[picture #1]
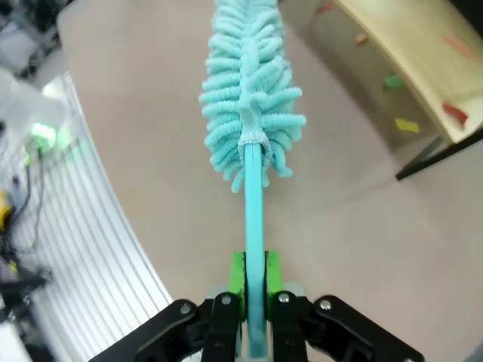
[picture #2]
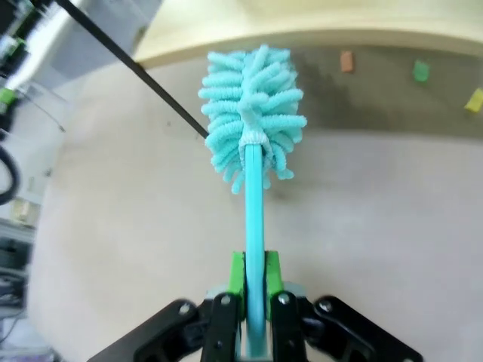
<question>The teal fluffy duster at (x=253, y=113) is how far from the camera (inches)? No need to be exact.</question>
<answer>6 inches</answer>
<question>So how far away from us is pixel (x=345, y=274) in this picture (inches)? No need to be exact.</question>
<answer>10 inches</answer>
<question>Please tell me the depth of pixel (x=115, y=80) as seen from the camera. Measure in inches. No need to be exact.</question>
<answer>19 inches</answer>
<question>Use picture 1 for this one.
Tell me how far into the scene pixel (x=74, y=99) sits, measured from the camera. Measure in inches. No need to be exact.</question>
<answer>24 inches</answer>
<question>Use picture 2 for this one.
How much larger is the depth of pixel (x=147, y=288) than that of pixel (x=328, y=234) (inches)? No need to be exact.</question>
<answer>2 inches</answer>
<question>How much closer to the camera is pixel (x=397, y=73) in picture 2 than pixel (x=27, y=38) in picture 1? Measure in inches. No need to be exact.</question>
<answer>42 inches</answer>
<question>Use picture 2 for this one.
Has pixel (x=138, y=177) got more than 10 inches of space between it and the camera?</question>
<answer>Yes</answer>
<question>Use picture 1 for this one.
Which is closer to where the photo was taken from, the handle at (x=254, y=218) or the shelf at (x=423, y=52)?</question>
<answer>The handle</answer>
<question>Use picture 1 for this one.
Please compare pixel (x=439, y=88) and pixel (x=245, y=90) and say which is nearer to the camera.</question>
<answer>Pixel (x=245, y=90)</answer>
